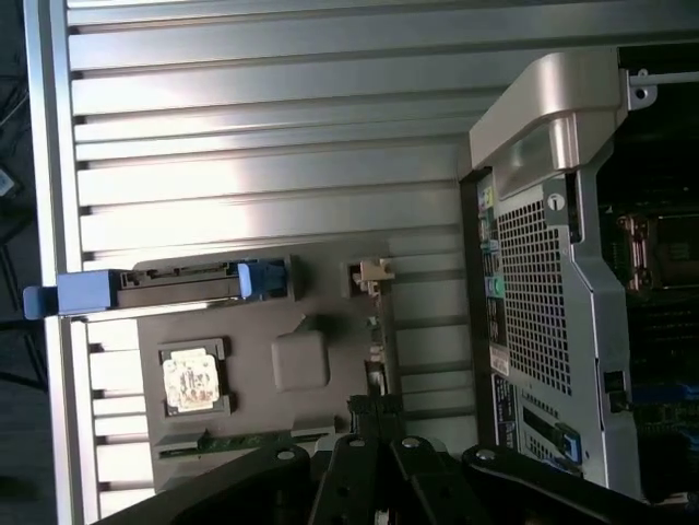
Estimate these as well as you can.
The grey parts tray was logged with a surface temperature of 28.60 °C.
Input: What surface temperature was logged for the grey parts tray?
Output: 28.60 °C
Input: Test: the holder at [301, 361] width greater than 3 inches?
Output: No
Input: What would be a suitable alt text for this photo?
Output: A black gripper over a ribbed metal surface with a grey parts tray and an opened computer case.
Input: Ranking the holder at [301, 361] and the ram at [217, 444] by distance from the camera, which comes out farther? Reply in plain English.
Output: The ram is further.
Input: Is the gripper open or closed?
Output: The gripper looks closed, or very nearly so.
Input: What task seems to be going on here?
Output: A robot seems to be assembling or disassembling a desktop computer.
